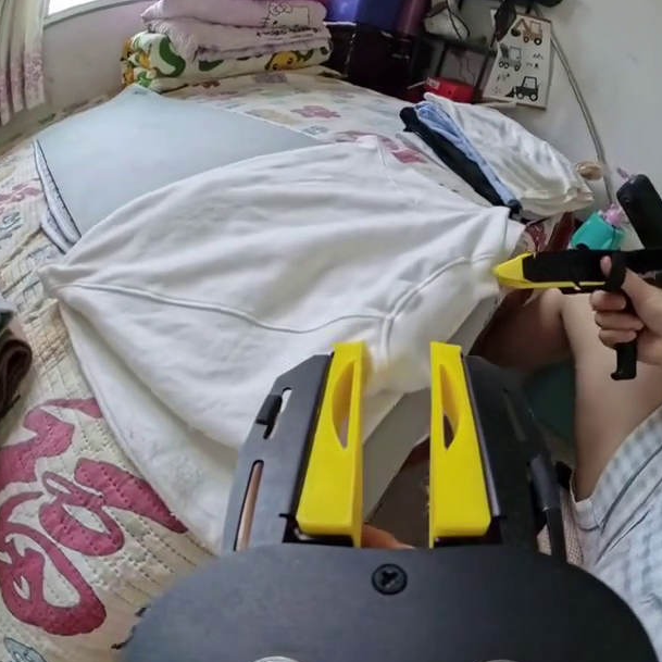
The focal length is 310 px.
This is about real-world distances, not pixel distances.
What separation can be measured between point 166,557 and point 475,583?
0.674 ft

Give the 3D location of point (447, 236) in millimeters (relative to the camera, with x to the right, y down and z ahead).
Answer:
(133, -113, 331)

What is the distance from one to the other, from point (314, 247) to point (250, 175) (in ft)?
0.53

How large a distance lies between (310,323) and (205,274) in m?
0.11

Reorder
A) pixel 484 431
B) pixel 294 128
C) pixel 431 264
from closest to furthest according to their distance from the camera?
pixel 484 431
pixel 431 264
pixel 294 128

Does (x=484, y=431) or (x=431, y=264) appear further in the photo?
(x=431, y=264)

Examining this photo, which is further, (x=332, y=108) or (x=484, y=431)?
(x=332, y=108)

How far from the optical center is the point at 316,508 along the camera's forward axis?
0.07 meters

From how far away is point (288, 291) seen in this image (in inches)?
11.13

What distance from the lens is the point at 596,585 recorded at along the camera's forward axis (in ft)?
0.10

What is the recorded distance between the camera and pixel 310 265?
0.30 meters

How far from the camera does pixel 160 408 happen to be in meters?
0.21

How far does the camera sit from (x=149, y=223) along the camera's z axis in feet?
1.01

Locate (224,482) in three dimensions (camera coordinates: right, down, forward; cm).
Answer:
(-7.3, 9.6, 18.2)

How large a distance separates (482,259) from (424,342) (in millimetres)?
125

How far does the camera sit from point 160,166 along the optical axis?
473mm

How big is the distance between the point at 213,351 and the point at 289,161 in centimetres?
32.9

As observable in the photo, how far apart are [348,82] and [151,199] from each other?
196.6cm

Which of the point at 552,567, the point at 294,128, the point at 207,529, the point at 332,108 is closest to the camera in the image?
the point at 552,567

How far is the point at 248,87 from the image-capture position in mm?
1088

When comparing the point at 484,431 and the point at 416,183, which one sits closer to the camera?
the point at 484,431

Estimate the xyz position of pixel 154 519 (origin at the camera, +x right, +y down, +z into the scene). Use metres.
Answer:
(-0.126, 0.122, 0.169)

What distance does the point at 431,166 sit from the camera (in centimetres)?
63.5
